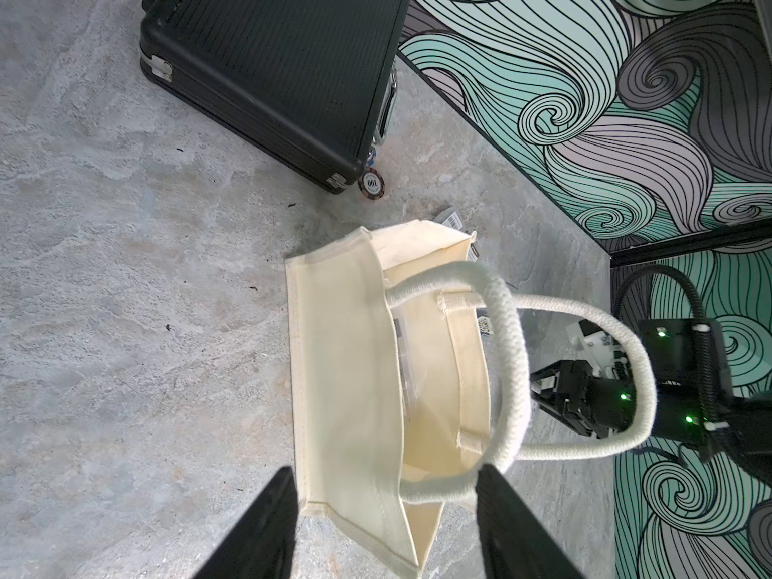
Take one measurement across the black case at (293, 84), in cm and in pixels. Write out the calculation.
Physical size ≈ 24.1 cm
Opposite edges: (159, 84), (393, 84)
Size in pixels = 393 − 159 = 234 px
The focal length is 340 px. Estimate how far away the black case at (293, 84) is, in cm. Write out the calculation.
Depth = focal length × physical size / size in pixels = 340 × 24.1 / 234 = 35.0 cm
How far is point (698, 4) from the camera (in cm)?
43.0
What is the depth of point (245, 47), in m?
0.308
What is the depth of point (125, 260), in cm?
27.3
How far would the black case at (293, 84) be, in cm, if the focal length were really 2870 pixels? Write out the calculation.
Depth = focal length × physical size / size in pixels = 2870 × 24.1 / 234 = 295.6 cm
